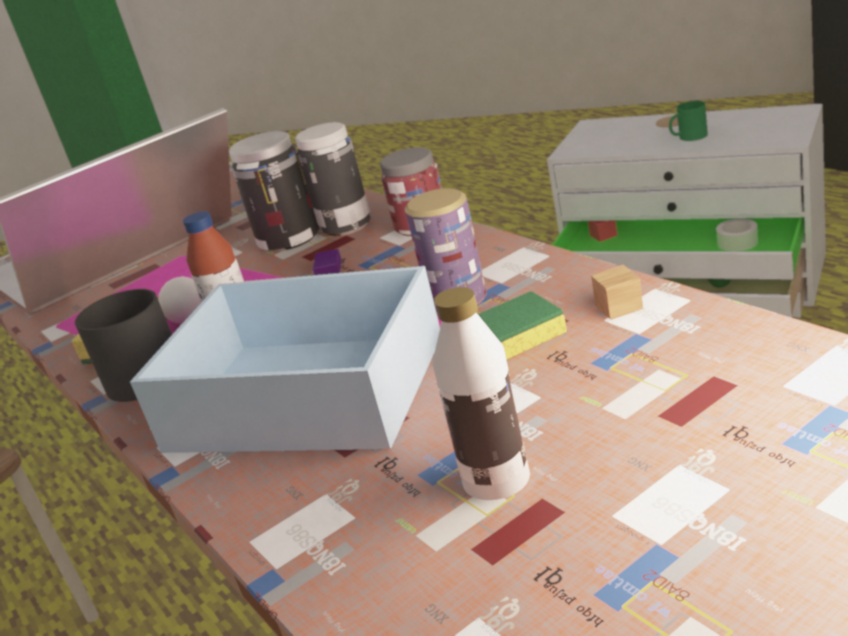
Q1. Find the depth of the laptop @ <113, 212>. (Unit: metres) Number only.
A1. 1.278

Q2. Which of the can @ <445, 241> or the jar @ <407, 181> is the shorter distance from the camera?
A2. can

Q3. How distant is the can @ <445, 241> from the jar @ <407, 181> (metres)? Number only.
A3. 0.237

Q4. Of the spot at <151, 376> and the spot at <123, 193>, which one is farther from the camera?
A4. spot at <123, 193>

Q5. Estimate depth: the bin @ <293, 342>. (Unit: metres) Number only.
A5. 1.040

Q6. Out of the spot at <71, 170> and the spot at <444, 285>, which is closer in?
A6. spot at <444, 285>

